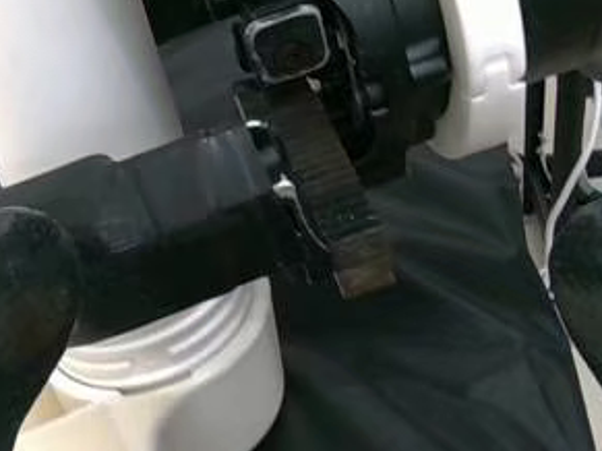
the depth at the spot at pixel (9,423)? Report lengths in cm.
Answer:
8.1 cm
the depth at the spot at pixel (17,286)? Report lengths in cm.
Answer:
8.1 cm
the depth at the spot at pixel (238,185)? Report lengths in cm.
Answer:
12.2 cm
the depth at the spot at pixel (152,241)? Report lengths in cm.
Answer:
12.0 cm
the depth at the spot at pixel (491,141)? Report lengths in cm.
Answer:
14.4 cm
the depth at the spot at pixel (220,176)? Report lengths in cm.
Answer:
12.2 cm
